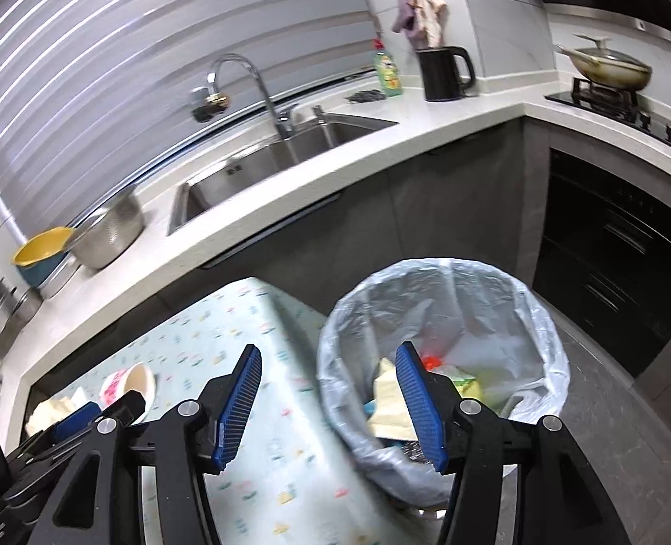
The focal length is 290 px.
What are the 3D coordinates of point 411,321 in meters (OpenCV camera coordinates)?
(0.108, 0.069, 0.406)

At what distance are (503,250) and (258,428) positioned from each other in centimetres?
95.8

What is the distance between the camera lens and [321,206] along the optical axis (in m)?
0.529

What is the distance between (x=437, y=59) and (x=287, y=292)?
0.746 metres

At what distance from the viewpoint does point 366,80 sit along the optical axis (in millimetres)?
973

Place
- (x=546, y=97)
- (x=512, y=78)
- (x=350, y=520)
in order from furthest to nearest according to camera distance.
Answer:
(x=512, y=78), (x=546, y=97), (x=350, y=520)

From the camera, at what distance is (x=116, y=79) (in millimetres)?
615

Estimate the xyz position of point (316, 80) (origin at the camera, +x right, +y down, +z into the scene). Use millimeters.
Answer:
(-69, -729, 945)

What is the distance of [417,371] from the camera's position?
0.319 ft

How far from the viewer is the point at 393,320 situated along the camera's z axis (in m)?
0.394

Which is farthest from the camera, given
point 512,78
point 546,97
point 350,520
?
point 512,78

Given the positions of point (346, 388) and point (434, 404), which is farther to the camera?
point (346, 388)

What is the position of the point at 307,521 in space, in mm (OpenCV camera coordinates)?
(-22, 203, 176)

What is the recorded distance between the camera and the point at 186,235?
0.498 meters

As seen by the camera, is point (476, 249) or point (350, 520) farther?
point (476, 249)

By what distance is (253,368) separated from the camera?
109mm

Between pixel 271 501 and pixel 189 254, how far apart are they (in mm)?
404

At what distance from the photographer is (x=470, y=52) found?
0.638 metres

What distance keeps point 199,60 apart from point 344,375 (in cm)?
104.6

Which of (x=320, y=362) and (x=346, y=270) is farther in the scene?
(x=346, y=270)

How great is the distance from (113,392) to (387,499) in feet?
1.166

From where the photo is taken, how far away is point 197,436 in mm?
68

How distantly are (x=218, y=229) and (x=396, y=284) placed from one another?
307 mm
